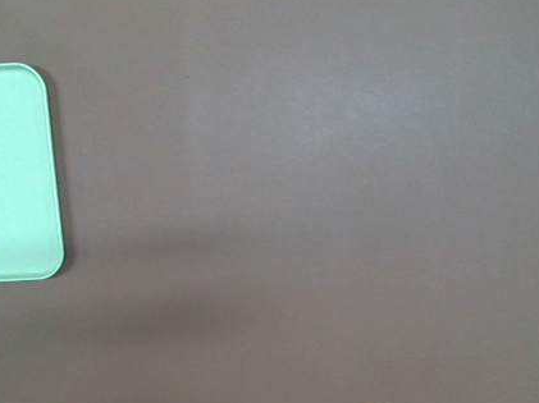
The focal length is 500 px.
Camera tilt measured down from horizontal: 86°
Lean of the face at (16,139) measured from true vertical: 90°
